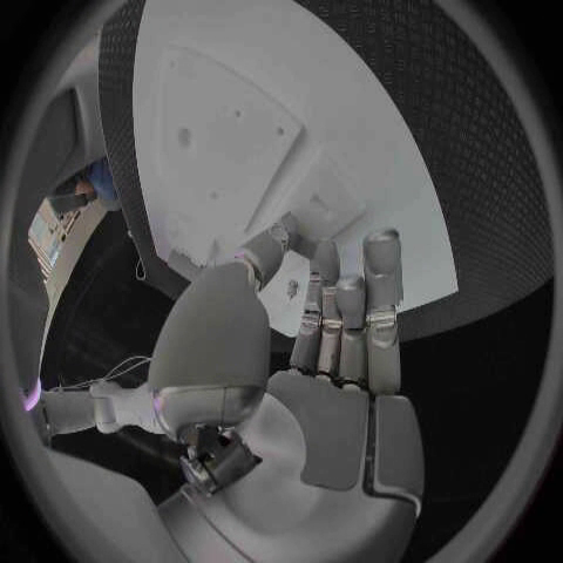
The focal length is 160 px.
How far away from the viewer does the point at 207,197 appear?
0.140m

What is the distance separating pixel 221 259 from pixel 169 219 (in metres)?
0.085

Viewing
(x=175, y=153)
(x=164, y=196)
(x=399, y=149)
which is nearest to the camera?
(x=399, y=149)

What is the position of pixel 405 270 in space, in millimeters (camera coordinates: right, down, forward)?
(134, -11, 143)

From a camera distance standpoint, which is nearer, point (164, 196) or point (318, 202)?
point (318, 202)

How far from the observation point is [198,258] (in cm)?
21.2

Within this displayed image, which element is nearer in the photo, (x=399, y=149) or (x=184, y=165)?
(x=399, y=149)

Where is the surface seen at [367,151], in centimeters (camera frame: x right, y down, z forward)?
(5.7, -7.1, 8.4)

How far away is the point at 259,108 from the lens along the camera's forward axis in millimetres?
76

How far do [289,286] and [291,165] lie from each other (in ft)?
0.436

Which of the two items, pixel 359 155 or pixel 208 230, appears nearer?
pixel 359 155

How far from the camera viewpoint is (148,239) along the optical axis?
0.280 m

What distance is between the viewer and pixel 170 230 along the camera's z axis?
17.3cm

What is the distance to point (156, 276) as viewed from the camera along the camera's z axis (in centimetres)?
41.8

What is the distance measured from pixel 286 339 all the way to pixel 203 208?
0.371 m

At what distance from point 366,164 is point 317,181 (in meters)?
0.037

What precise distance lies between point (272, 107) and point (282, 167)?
39mm

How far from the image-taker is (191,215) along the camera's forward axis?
16.5 cm

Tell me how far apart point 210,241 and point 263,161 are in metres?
0.123

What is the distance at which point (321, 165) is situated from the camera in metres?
0.094

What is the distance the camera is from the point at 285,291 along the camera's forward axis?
23.6cm

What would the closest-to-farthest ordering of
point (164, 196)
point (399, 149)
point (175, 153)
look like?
point (399, 149) → point (175, 153) → point (164, 196)

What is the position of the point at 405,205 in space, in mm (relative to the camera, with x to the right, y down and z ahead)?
(98, -49, 99)
